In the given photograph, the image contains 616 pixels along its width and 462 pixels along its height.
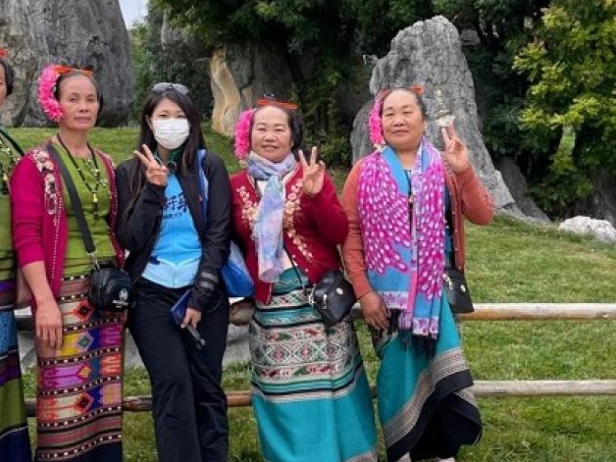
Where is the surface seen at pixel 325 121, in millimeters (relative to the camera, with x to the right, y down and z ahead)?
(275, -1761, 13808)

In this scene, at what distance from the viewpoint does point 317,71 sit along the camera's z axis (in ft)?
44.8

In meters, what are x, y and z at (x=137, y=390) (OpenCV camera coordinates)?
(-0.90, 0.84, 4.68)

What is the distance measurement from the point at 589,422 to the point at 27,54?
1202 cm

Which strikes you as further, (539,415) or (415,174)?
(539,415)

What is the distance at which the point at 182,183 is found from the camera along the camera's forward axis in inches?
126

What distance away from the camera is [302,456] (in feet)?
10.9

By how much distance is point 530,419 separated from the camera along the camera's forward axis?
4.41 meters

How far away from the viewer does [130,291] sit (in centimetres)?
312

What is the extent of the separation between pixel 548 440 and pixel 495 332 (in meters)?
1.77

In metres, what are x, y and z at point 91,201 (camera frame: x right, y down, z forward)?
(-0.78, -0.11, 3.15)

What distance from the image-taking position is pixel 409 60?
10223 mm

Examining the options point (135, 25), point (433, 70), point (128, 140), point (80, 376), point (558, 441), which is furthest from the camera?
point (135, 25)

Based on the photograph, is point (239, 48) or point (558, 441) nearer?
point (558, 441)

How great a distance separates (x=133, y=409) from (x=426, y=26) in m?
7.62

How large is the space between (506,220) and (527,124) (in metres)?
1.78

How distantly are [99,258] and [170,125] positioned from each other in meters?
0.55

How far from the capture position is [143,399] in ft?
11.9

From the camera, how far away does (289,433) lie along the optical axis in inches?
131

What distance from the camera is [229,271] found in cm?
328

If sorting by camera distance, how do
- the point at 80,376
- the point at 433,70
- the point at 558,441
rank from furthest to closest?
the point at 433,70, the point at 558,441, the point at 80,376

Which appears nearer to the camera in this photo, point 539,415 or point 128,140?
point 539,415

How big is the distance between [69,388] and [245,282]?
73cm
